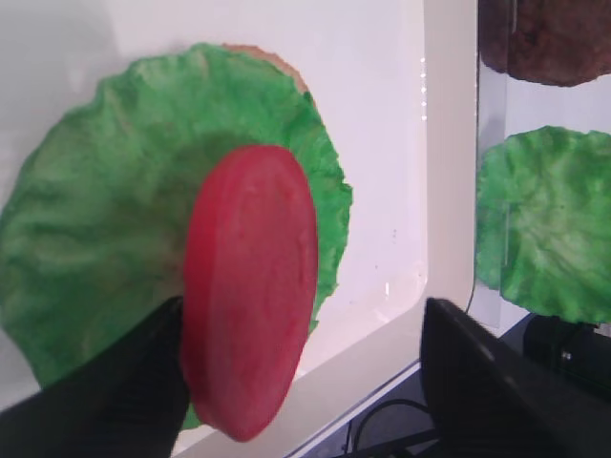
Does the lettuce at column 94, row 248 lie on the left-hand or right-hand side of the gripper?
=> I'd say left.
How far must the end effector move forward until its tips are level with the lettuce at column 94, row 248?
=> Approximately 1.3 centimeters.
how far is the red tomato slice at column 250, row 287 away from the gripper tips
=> Approximately 1.8 centimeters.
